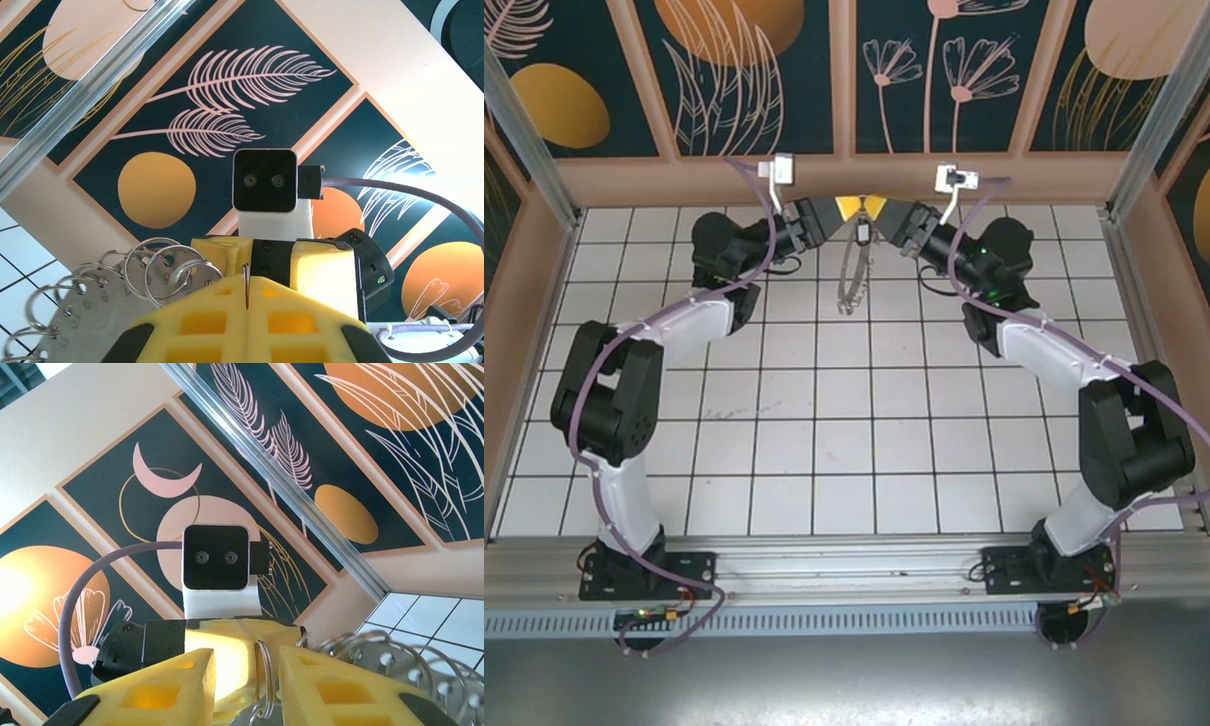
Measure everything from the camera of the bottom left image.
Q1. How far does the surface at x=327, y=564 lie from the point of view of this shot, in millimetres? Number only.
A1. 810

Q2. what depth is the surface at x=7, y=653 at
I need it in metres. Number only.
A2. 0.635

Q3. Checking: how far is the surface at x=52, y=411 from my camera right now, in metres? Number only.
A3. 0.701

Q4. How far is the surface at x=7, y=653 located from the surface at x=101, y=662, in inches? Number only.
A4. 22.7

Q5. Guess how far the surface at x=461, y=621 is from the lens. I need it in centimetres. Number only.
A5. 52.9

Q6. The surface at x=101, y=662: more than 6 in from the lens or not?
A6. yes

